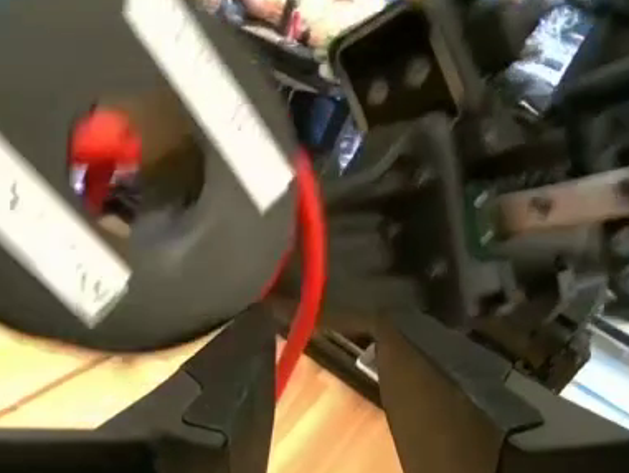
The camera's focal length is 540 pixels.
How far is it from the spot at <525, 38> over to the spot at <405, 364> (mm)?
137 mm.
So how far away from us is the spot at <572, 101> in this picture (mm)?
135 mm.
Need to know how much deeper the spot at <525, 38> is than the spot at <243, 111>. Measure in mm.
79 mm.
For the spot at <405, 364> and the spot at <355, 467>, which is farther from the camera?
The spot at <355, 467>.
Tell me the distance from the camera to the spot at <350, 298>. Measure in mm.
143 mm.
how far away is the spot at <297, 81> from the camera in this shot
Measure in mm.
1762 mm.
If I drew a straight line from the spot at <243, 111> to the spot at <297, 81>, how long would it be (mm)?
1731 mm.
